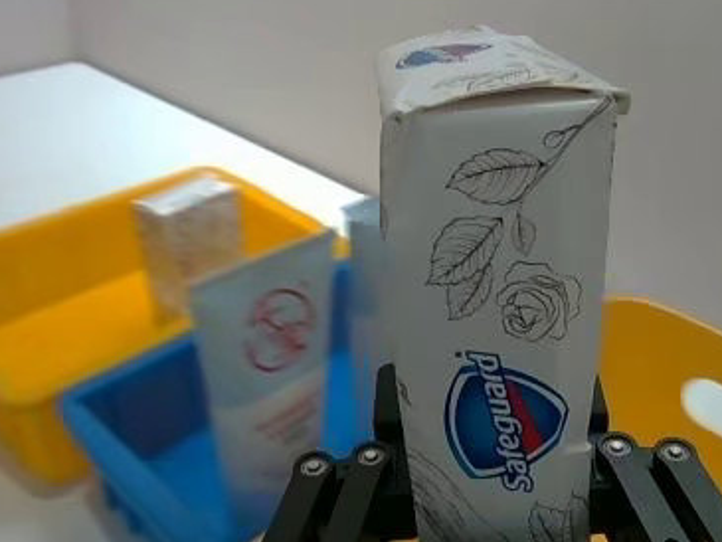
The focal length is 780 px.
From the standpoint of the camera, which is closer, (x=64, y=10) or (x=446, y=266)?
(x=446, y=266)

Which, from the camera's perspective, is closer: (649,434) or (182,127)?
(649,434)

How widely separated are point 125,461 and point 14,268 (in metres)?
0.24

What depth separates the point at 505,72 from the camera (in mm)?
111

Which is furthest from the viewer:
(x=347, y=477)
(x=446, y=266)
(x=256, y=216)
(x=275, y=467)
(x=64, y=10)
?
(x=64, y=10)

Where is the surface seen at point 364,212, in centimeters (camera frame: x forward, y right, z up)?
(37.7, 0.3, 2.8)

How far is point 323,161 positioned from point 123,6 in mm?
329

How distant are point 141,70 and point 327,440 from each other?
62.4 cm

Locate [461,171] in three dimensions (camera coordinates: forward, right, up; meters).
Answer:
(0.103, 0.014, 0.013)

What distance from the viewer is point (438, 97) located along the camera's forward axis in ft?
0.34

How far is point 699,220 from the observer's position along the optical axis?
535 mm

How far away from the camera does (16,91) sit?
945 millimetres

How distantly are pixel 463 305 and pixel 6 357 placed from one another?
506 millimetres

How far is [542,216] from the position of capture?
104 mm

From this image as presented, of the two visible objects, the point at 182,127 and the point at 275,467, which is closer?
the point at 275,467

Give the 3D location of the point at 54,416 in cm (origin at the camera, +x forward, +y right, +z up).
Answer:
(42.5, -15.8, -7.6)

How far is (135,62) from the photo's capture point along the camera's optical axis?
0.96 m

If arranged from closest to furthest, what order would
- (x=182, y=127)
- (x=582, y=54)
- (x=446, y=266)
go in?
1. (x=446, y=266)
2. (x=582, y=54)
3. (x=182, y=127)

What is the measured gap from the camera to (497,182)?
0.338ft

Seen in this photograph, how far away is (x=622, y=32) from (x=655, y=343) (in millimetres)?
231

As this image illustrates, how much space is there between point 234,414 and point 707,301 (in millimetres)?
380

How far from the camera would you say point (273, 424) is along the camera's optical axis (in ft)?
1.18

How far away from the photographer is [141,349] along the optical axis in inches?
17.63
